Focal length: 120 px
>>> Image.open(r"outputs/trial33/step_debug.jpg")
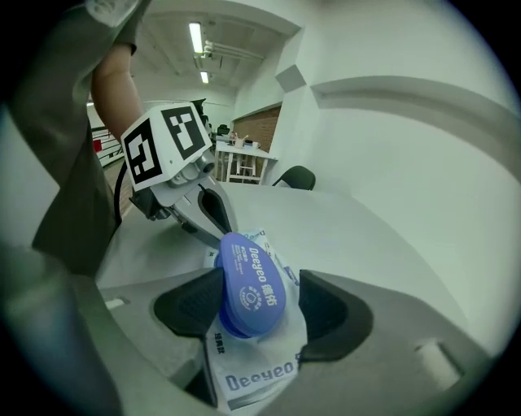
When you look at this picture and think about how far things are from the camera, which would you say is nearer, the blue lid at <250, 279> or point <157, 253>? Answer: the blue lid at <250, 279>
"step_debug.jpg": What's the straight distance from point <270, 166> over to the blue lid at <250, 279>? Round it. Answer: 128 centimetres
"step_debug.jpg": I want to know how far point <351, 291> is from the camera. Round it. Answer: 5 centimetres
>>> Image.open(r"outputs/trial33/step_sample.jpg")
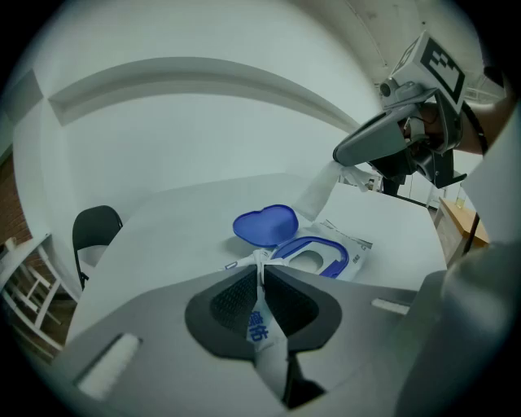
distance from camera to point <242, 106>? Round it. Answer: 67 centimetres
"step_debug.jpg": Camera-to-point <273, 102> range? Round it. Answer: 135 centimetres
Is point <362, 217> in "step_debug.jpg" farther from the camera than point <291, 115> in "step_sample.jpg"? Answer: no
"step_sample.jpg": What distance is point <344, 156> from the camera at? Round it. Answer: 11 centimetres
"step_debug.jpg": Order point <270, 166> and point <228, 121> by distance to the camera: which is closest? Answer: point <270, 166>
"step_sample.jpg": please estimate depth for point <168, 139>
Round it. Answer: 53 centimetres
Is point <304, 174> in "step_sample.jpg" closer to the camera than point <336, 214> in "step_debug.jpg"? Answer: no
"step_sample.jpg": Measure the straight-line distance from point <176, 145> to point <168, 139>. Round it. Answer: 6 centimetres
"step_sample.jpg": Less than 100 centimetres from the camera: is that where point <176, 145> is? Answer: yes
